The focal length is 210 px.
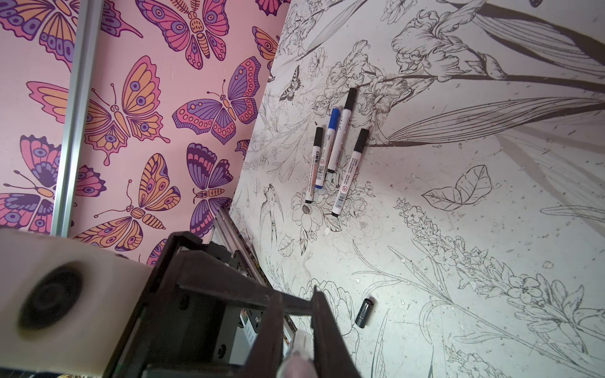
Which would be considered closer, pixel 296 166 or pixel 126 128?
pixel 296 166

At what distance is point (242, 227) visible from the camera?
60.9cm

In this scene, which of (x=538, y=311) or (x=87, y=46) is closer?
(x=538, y=311)

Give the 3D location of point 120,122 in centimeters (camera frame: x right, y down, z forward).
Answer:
(-43.7, -14.3, 52.8)

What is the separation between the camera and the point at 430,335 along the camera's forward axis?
0.23m

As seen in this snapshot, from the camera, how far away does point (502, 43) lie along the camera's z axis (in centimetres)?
22.3

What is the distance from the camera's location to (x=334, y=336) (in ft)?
0.22

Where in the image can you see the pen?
(299, 346)

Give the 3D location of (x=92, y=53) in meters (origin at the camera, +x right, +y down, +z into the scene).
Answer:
(-0.426, -0.254, 0.443)

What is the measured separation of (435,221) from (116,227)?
2.523 ft

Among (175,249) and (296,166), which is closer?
(175,249)

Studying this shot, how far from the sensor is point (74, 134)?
47.4 cm

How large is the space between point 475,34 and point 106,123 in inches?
28.33

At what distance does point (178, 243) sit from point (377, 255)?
0.25 metres

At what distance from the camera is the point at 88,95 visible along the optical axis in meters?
0.46

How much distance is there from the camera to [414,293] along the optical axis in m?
0.25

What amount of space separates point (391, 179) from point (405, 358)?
8.04 inches

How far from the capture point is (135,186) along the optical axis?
1.957 ft
